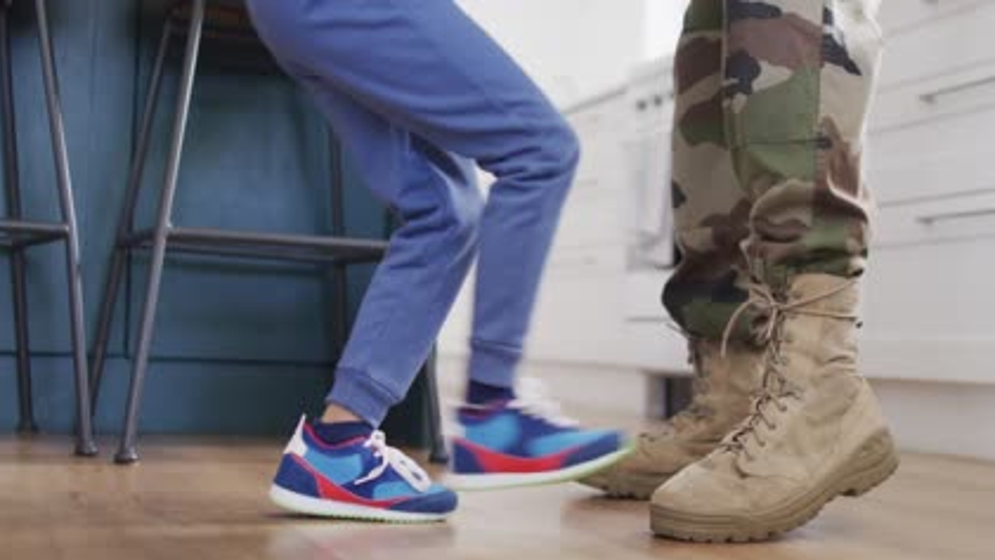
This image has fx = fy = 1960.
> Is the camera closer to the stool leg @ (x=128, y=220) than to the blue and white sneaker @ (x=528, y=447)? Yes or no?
no
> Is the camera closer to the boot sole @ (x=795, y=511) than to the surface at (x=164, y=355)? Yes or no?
yes
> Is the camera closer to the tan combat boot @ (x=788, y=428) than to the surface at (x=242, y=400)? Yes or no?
yes
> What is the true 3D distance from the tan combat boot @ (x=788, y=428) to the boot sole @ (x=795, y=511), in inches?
The segment joining the tan combat boot @ (x=788, y=428) and the boot sole @ (x=795, y=511) has a length of 3.6 inches.
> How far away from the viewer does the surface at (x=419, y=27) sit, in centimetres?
The depth of the surface at (x=419, y=27) is 202.9 centimetres.
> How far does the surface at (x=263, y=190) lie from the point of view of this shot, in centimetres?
Measured from the camera, the surface at (x=263, y=190) is 332.3 centimetres away.
